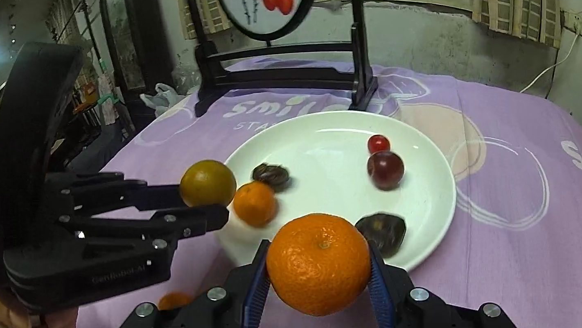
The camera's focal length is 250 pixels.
Prompt: In the image, should the red tomato at x=377, y=142 move up or down to reach the orange at x=318, y=257?
A) down
B) up
Response: A

Prompt: Which way does the white oval plate at x=323, y=148 have to go in the picture to reach the orange at x=318, y=257? Up or down?
A) up
B) down
Response: B

Prompt: Is the orange at x=318, y=257 wider than 9.8 centimeters in width?
A) No
B) Yes
Response: A

Prompt: To place the dark wrinkled fruit at x=384, y=229 at the horizontal centre of the image, should we move it left or right?
A) right
B) left
Response: B

Prompt: Destination is the white oval plate at x=323, y=148. Moving the dark wrinkled fruit at x=384, y=229 there: closer to the camera or farther from the camera?
A) closer
B) farther
Response: B

Prompt: In this photo, would you say the dark wrinkled fruit at x=384, y=229 is down or up from the red tomato at x=377, y=142?
A) up
B) down
Response: B

